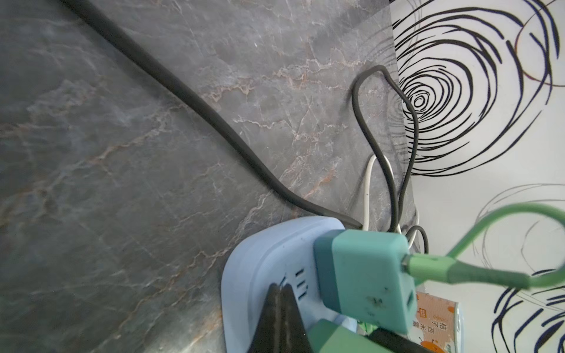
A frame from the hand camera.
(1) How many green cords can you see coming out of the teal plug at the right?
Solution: Just one
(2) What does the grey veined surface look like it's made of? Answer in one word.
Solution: Marble
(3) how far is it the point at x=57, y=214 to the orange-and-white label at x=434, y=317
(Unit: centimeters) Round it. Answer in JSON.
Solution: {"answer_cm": 42}
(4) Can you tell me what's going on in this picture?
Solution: A close-up shows a teal plug with a green cord by a white power strip on a grey marbled surface, with black and white cables nearby and a wall patterned with black swirls behind.
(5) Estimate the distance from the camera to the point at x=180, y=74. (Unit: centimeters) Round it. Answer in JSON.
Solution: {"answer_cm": 10}
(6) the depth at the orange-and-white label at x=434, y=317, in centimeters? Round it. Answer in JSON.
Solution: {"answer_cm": 29}
